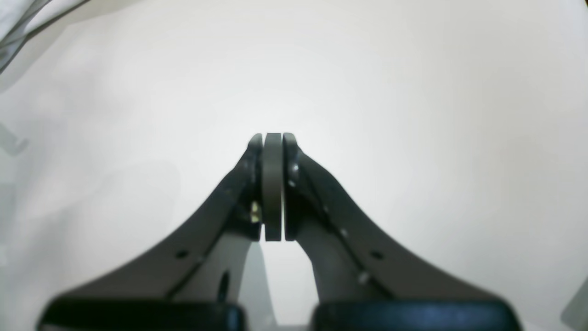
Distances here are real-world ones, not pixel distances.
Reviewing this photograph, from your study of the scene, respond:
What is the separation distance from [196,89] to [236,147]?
5.8 centimetres

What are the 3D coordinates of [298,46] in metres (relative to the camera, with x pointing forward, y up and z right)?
(0.226, 0.107, 0.005)

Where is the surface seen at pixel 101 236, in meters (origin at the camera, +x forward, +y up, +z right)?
(0.174, -0.049, -0.134)

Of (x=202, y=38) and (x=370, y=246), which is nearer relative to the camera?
(x=370, y=246)

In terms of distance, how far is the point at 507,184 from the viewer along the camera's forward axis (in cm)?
24.2

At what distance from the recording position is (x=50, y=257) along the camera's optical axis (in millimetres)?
167

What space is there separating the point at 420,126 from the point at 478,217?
0.100m

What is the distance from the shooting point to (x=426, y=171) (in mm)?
229

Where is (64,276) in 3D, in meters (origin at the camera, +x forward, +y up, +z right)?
(0.167, -0.075, -0.154)

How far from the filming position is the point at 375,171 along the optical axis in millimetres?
220

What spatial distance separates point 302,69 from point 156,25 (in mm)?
127

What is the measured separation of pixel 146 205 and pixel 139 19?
15.3cm

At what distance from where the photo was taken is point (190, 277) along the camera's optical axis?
52 millimetres

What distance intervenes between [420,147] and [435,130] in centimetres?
2.4

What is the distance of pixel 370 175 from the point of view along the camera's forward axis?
0.717 ft

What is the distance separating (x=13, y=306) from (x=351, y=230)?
0.753 ft

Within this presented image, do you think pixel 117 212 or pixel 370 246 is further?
pixel 117 212

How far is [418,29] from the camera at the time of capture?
255 mm

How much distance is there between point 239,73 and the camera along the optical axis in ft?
0.695

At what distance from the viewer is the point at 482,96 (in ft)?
0.831
